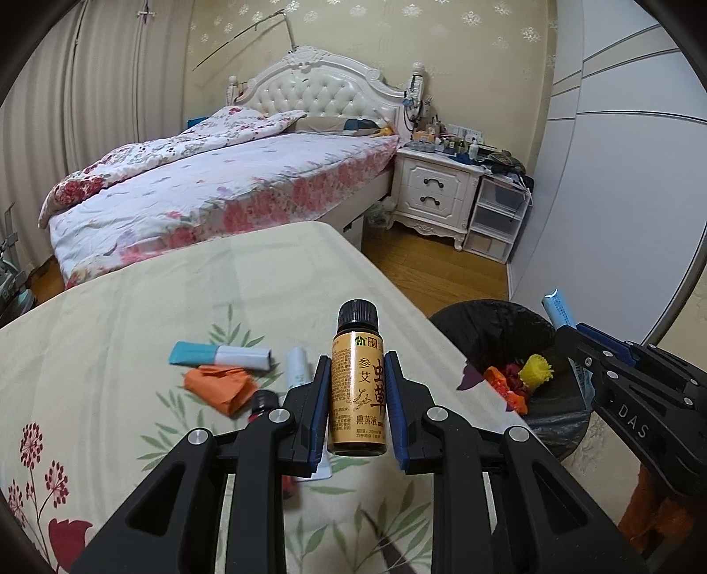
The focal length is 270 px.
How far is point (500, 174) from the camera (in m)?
1.32
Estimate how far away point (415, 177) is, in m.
1.49
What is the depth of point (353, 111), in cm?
167.7
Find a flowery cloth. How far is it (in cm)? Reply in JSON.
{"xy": [288, 178], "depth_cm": 73.5}
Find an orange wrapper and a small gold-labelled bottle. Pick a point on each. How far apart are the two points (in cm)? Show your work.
Orange wrapper: at (226, 389), depth ≈ 16.3 cm
Small gold-labelled bottle: at (357, 409), depth ≈ 9.2 cm
Difference across the image ≈ 9.3 cm
Depth difference = 16.3 − 9.2 = 7.1 cm
Straight-line distance = √(difference across the image² + depth difference²) = √(9.3² + 7.1²) = 11.7 cm
